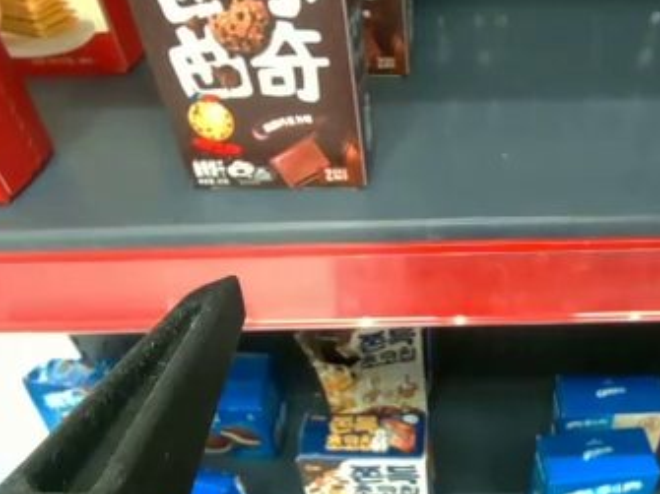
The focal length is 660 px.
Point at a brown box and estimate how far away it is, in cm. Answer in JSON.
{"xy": [251, 42], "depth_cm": 27.6}
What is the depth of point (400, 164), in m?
0.344
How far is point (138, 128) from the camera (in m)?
0.380
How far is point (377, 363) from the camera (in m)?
0.664
